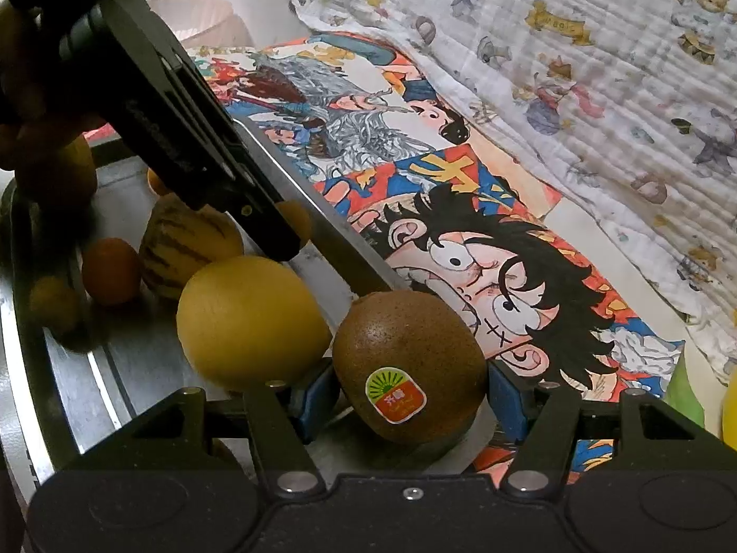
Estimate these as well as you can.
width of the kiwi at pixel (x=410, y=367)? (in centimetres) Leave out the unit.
4.8
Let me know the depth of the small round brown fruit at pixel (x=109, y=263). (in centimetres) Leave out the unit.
14.2
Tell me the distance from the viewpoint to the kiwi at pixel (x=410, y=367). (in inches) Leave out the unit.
4.8
